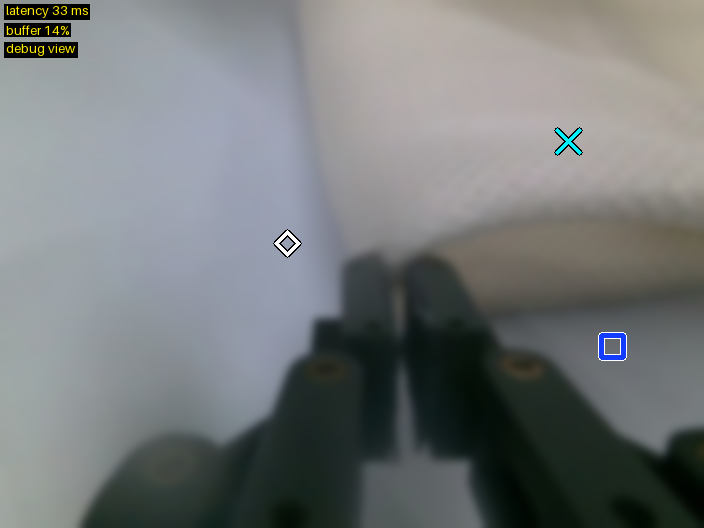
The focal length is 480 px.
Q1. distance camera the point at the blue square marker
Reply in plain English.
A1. From the lens, the point at the blue square marker is about 13.2 centimetres away.

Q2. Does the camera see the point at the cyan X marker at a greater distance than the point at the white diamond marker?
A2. no

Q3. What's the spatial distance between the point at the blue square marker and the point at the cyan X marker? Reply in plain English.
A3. The distance from the point at the blue square marker to the point at the cyan X marker is 6.9 centimetres.

